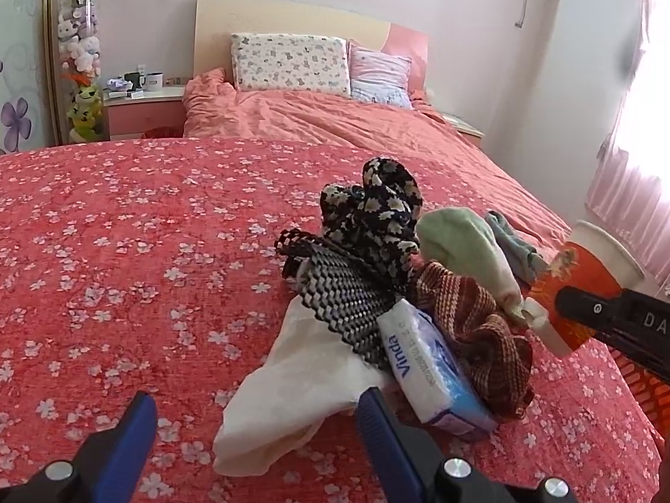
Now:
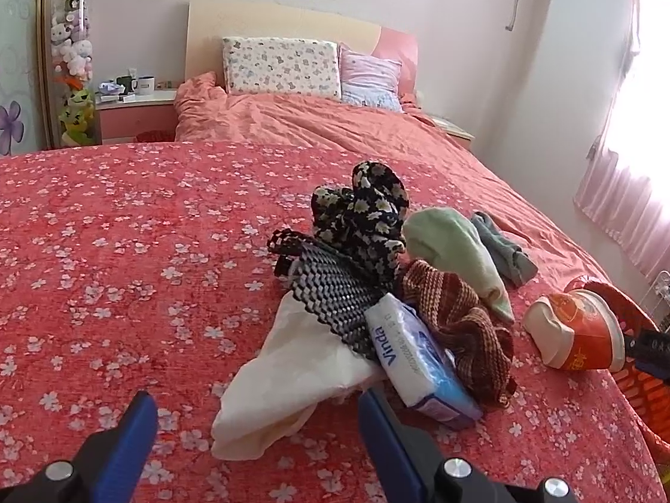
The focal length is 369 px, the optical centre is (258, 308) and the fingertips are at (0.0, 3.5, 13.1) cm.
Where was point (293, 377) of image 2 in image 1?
[303, 389]
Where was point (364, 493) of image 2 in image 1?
out of view
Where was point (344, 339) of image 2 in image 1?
[355, 349]
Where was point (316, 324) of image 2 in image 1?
[326, 333]
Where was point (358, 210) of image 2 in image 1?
[369, 209]
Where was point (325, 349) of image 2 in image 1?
[335, 359]
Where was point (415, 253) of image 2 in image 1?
[429, 255]
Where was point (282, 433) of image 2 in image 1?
[290, 447]
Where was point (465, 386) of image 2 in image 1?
[481, 397]
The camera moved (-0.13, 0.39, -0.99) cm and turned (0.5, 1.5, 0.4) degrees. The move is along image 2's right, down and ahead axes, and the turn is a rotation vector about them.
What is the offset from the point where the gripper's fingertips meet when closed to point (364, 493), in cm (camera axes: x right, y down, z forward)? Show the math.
Match in image 1: out of view, so can't triangulate
Estimated depth ~ 14.4 cm
Right of the camera ~ 4.7 cm
Down from the camera ~ 8.2 cm
From the fingertips = (right, down, depth) - fingertips = (4.7, 8.2, 14.4) - (0.0, 3.5, 13.1) = (4.7, 4.7, 1.3) cm
Between the fingers? no
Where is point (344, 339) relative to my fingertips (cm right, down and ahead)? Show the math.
Match in image 1: (355, 349)
Lens distortion: small
Corrected for the turn = (355, 349) rotated by (-0.5, -1.5, -0.4) degrees = (345, 351)
Shift in y = 351 - 339 = 12 px
Pixels from centre = 351 - 308 = 43 px
Depth = (focal length * move down - pixels from centre * move ahead) / shift = (369 * 0.39 - 43 * (-0.99)) / 12 = (143.91 - (-42.57)) / 12 = 186.48 / 12 = 15.5 cm
Right of the camera = (x - centre x) * depth / focal length = (344 - 258) * 15.5 / 369 = 3.6 cm
Down from the camera = (y - centre y) * depth / focal length = (339 - 308) * 15.5 / 369 = 1.3 cm
From the fingertips = (right, down, depth) - fingertips = (3.6, 1.3, 15.5) - (0.0, 3.5, 13.1) = (3.6, -2.2, 2.4) cm
Between the fingers? no
